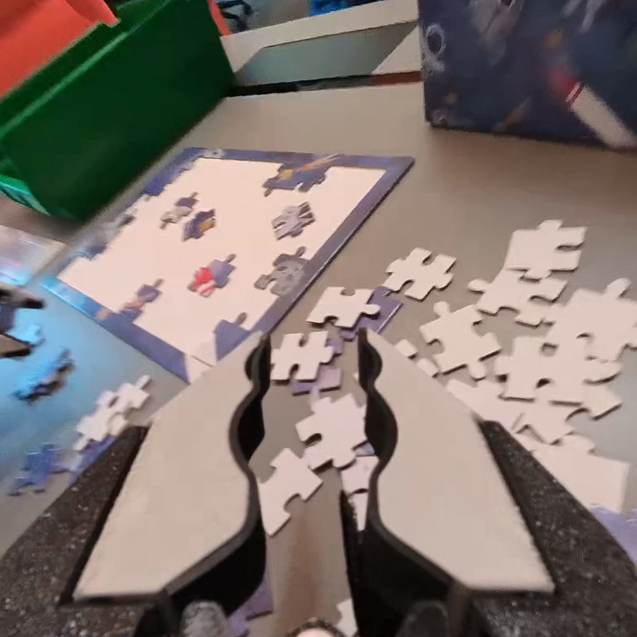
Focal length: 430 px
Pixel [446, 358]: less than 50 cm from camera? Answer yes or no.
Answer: yes
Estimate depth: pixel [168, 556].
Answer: By my estimate, pixel [168, 556] is 6.2 cm from the camera.
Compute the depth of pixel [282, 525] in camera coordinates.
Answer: The camera is separated from pixel [282, 525] by 17.6 cm.
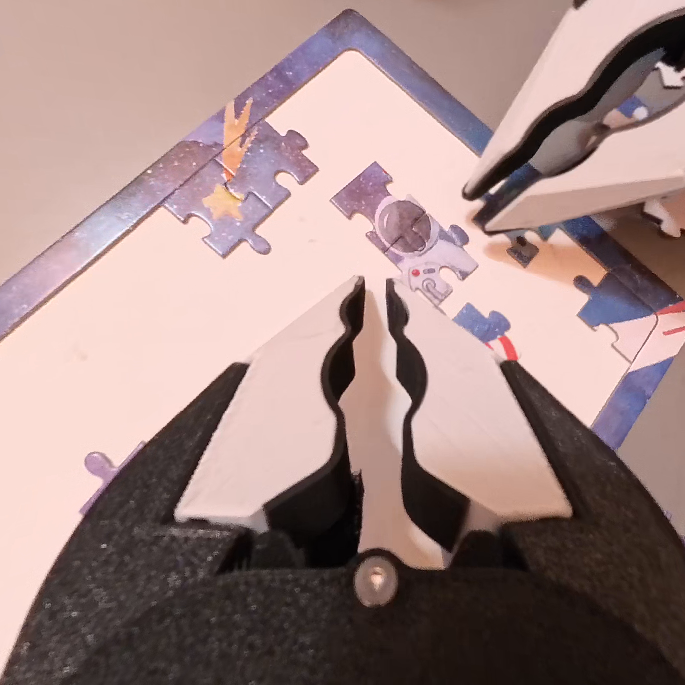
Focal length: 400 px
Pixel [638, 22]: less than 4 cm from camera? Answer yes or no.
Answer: no
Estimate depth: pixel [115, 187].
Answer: By my estimate, pixel [115, 187] is 15.9 cm from the camera.
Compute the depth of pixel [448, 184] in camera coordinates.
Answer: The camera is separated from pixel [448, 184] by 16.9 cm.
